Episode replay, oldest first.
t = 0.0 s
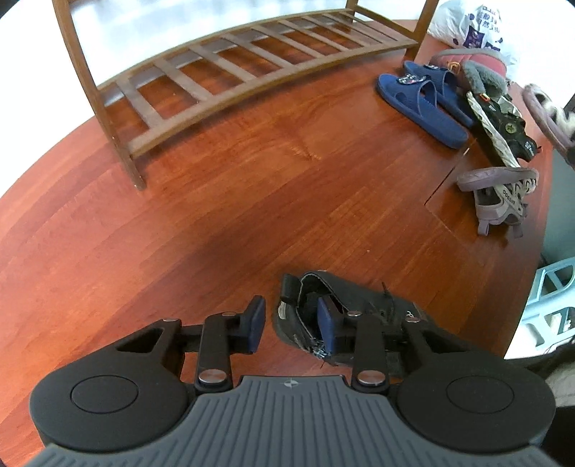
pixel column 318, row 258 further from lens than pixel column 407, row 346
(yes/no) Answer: Yes
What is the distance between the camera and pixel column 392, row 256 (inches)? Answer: 11.3 inches
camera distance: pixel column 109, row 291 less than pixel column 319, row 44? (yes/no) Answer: Yes
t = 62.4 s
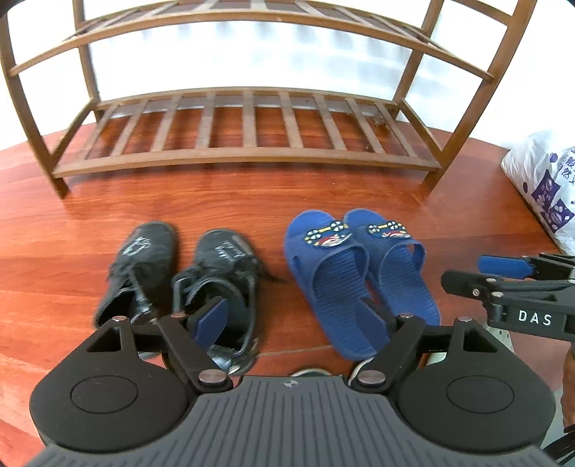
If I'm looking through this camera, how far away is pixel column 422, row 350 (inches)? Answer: 3.4 inches
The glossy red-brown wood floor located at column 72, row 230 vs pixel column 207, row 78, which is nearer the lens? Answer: The glossy red-brown wood floor located at column 72, row 230
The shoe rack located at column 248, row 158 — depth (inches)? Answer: 14.1 inches
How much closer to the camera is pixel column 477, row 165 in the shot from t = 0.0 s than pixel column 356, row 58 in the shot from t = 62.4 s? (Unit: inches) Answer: 2.9 inches
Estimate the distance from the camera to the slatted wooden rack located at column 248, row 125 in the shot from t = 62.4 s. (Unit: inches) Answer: 15.9 inches
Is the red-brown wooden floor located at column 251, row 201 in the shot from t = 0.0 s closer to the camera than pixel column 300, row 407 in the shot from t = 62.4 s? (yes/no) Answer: No
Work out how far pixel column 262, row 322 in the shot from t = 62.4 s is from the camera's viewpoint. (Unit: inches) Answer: 11.4 inches
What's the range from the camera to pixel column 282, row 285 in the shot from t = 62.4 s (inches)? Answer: 12.5 inches
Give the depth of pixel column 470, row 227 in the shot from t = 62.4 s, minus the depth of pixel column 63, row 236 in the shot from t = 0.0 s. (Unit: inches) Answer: 7.0 inches
